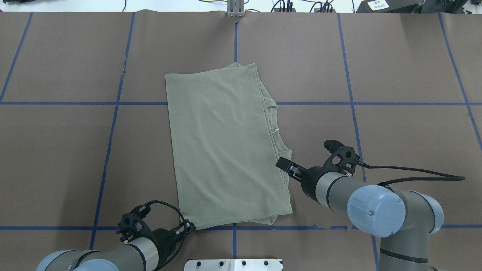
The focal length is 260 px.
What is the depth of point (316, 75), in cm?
93.9
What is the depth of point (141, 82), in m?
0.928
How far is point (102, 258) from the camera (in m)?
0.457
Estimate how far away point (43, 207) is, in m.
0.766
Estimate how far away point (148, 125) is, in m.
0.865
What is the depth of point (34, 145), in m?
0.836
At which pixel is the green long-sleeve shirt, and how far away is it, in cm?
(227, 146), 83.2 cm
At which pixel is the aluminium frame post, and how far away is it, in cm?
(235, 8), 99.3 cm
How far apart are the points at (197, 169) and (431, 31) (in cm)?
102.8
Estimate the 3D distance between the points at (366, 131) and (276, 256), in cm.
48.5
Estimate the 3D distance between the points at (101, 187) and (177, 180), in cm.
22.7
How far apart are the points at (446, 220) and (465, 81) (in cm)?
51.1
